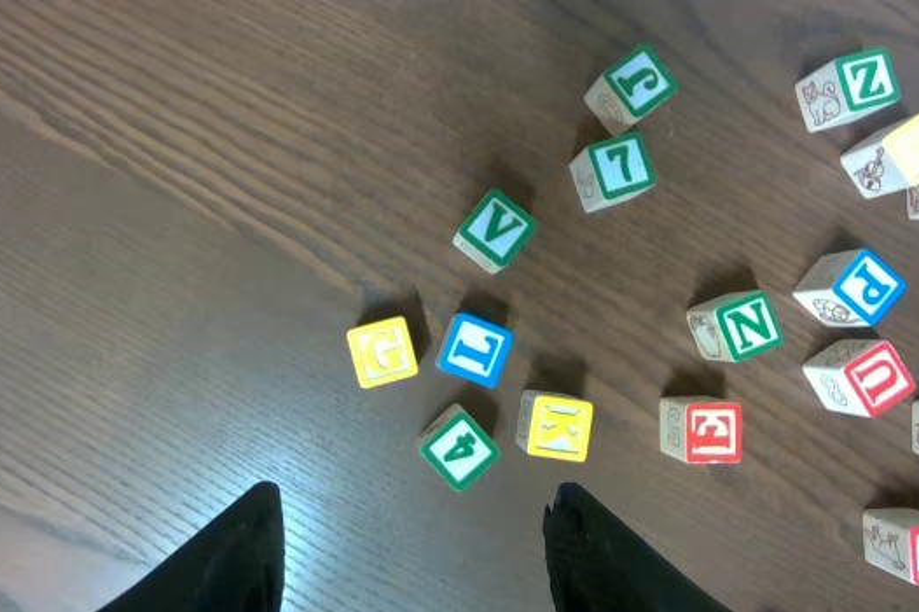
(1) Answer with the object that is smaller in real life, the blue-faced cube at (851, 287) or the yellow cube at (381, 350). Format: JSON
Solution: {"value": "yellow cube"}
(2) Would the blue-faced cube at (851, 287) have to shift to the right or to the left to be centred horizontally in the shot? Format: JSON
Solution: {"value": "left"}
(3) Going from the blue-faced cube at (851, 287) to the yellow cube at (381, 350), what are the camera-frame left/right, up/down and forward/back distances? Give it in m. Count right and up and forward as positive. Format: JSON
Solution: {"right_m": -0.242, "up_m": -0.032, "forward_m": -0.007}
